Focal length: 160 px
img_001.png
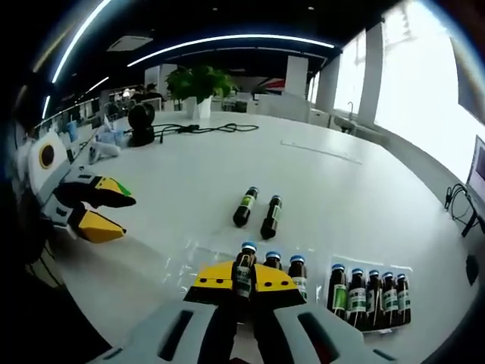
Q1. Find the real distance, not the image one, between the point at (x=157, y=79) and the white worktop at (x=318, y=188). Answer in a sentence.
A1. It comes to 5.971 m.

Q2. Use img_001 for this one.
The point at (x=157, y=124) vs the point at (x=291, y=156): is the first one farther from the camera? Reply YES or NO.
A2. YES

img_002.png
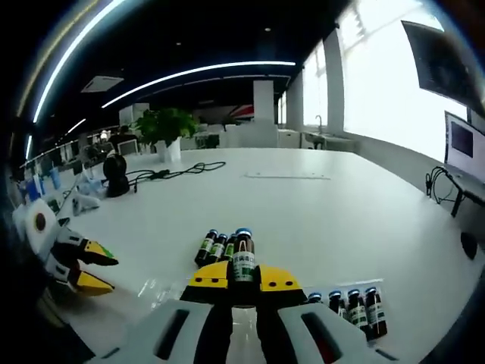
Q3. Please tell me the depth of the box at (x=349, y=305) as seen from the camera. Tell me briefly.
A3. About 0.110 m from the camera.

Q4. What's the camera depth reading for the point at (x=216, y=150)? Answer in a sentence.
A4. That's 1.053 m.

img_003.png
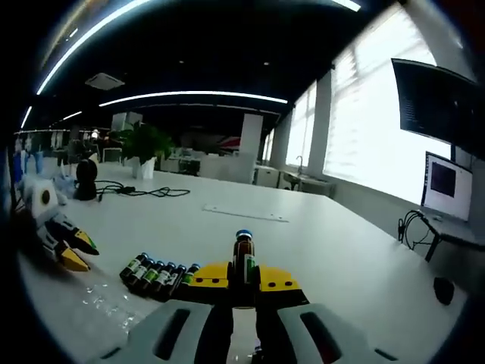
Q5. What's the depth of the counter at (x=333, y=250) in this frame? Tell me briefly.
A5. 0.348 m or so.

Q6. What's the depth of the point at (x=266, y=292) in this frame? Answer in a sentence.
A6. It's roughly 0.075 m from the lens.

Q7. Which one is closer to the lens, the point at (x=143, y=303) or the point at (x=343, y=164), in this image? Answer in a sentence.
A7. The point at (x=143, y=303) is nearer the lens.

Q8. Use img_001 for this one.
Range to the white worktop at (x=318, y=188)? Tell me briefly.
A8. Estimated at 0.279 m.

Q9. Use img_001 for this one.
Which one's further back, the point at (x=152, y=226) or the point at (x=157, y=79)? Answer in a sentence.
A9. The point at (x=157, y=79) is further away.

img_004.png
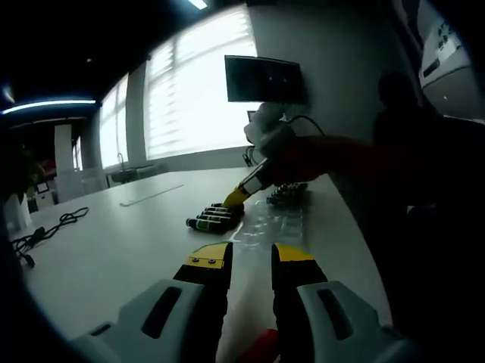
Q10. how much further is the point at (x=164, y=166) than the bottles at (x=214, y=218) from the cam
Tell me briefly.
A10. Just about 1.811 m.

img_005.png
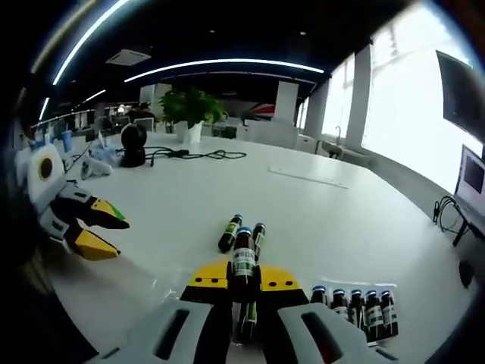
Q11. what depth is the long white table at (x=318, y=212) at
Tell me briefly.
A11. Around 0.316 m.

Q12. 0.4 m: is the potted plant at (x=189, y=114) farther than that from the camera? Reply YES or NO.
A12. YES

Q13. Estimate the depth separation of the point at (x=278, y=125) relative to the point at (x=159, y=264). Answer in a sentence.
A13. The point at (x=278, y=125) sits 1.301 m further back.

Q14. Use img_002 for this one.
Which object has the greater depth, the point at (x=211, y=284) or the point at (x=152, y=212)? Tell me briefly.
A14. Farther: the point at (x=152, y=212)

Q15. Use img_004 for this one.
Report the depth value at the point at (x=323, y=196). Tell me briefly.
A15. Depth: 0.334 m.

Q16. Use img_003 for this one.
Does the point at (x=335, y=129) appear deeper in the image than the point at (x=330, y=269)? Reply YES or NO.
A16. YES

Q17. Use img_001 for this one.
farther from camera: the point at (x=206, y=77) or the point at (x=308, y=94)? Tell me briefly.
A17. the point at (x=308, y=94)

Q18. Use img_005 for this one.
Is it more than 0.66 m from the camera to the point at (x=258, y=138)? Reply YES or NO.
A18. YES

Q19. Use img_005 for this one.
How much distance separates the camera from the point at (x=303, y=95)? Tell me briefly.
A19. 5.234 m.

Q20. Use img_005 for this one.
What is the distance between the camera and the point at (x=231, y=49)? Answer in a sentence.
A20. Its depth is about 2.993 m.

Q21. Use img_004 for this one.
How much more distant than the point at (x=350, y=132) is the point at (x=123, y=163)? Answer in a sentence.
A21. It's 1.401 m farther away.

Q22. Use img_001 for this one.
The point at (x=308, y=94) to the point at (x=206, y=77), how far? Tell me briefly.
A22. Straight line: 5.774 m.

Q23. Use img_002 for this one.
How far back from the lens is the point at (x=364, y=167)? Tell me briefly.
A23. Estimated at 0.663 m.

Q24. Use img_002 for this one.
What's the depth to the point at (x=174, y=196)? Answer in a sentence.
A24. The camera is 0.409 m from the point at (x=174, y=196).

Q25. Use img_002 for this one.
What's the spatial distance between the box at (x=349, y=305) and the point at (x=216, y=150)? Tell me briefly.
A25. roughly 1.067 m

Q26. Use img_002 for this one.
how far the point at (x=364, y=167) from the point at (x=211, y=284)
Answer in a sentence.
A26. The distance is about 0.859 m.

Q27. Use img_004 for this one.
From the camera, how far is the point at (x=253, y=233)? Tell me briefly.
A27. Close to 0.230 m.

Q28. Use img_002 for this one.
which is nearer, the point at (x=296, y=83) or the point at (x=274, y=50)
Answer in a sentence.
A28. The nearer one is the point at (x=274, y=50).

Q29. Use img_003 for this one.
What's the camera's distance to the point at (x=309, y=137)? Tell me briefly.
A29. Close to 2.847 m.

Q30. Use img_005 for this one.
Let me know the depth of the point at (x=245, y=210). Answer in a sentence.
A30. Its depth is about 0.291 m.

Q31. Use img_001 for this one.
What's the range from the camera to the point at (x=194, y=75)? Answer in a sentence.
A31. I'd say 0.609 m.

